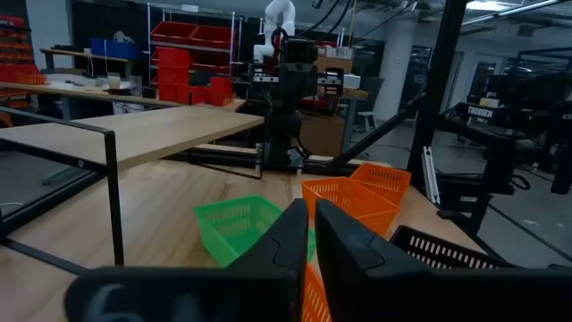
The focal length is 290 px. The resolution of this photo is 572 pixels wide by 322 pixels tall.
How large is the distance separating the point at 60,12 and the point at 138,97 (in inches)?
101.90

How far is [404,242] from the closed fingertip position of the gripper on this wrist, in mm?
368

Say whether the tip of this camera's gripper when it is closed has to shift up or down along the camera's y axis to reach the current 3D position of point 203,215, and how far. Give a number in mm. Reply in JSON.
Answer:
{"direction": "down", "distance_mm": 52}

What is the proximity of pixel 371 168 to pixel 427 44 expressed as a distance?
404.0 cm

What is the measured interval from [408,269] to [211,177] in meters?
0.64

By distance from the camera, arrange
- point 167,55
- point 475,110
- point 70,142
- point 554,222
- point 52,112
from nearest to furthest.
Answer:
point 70,142, point 475,110, point 167,55, point 554,222, point 52,112

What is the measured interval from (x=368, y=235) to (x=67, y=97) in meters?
3.10

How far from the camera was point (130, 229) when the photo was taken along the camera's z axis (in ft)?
1.42

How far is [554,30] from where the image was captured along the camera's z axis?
3621mm

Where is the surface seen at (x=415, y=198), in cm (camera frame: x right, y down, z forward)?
(30.5, 8.2, 69.1)

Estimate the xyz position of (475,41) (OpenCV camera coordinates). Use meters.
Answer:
(2.461, -1.610, 3.766)

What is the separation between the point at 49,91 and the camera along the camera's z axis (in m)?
2.15

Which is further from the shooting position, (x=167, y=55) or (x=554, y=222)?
(x=554, y=222)

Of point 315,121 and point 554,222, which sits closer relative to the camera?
point 315,121

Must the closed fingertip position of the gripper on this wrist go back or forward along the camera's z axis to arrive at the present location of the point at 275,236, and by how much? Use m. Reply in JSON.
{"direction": "back", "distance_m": 0.036}

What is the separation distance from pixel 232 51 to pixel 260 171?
10.763 ft

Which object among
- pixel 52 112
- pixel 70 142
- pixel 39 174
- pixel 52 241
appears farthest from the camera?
pixel 52 112

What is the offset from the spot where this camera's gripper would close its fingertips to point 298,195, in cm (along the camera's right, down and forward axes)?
(1.3, 4.9, 51.4)

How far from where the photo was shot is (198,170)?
0.70 metres

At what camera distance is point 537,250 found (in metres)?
2.15

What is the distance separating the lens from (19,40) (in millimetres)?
3351

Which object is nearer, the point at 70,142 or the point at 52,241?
the point at 70,142

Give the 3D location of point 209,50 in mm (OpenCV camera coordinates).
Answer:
(-965, -1394, 3543)

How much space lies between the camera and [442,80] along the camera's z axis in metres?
0.69

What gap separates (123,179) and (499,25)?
186.14 inches

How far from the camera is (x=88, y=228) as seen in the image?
0.42m

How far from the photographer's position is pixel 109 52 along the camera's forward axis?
3117 millimetres
